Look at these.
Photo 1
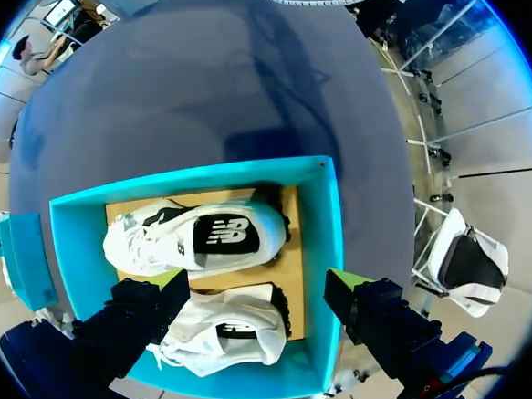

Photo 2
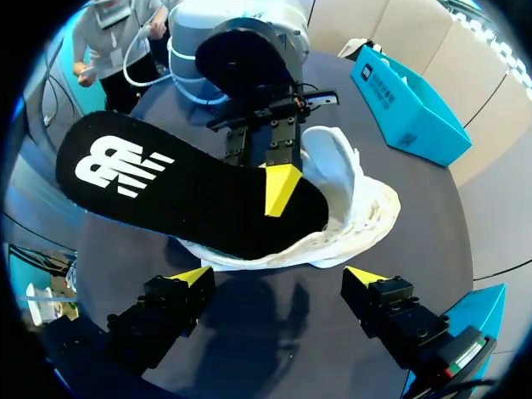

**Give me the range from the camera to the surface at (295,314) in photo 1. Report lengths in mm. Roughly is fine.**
About 284 mm from the camera.

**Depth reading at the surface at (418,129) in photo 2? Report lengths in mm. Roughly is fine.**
261 mm, roughly.

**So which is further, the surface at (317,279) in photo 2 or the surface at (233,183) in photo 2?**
I think the surface at (317,279) in photo 2.

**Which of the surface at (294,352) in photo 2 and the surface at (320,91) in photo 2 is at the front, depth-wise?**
It's the surface at (320,91) in photo 2.

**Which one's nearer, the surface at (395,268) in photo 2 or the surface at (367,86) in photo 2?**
That's the surface at (395,268) in photo 2.

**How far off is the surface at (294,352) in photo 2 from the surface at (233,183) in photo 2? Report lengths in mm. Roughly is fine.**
roughly 224 mm

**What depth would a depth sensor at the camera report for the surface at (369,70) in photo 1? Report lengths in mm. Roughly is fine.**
It's roughly 295 mm from the lens.

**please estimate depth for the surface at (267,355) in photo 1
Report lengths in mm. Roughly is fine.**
Roughly 168 mm from the viewpoint.

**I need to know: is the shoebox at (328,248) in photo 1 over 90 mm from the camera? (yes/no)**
yes

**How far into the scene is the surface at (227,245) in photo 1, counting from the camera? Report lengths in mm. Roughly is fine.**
Around 239 mm.

